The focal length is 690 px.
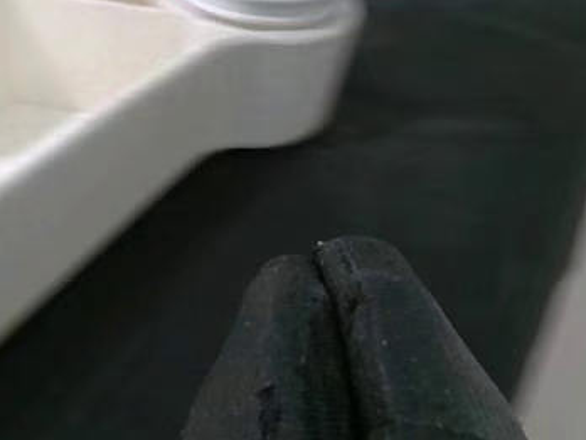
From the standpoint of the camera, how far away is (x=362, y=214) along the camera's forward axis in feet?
0.708

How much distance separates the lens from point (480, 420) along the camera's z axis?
0.065 m

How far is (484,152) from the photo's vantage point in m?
0.252

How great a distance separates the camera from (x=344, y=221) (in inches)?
8.35

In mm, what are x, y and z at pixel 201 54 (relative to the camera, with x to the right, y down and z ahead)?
(-27, -48, 198)

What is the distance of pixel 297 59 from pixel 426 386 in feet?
0.517

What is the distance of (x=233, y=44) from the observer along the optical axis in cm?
19.8

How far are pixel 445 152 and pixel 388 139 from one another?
21mm

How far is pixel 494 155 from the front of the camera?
25.3 centimetres

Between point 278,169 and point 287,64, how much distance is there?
0.108 ft

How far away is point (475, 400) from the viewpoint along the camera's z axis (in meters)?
0.067

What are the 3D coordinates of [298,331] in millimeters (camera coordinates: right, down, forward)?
(1, 12, 73)

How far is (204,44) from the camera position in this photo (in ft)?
0.665

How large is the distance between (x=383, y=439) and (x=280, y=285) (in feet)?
0.084

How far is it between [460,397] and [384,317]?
0.038 ft

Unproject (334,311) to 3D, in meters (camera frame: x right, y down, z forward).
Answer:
(0.005, 0.010, 0.079)

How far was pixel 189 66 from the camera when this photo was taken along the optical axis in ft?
0.711
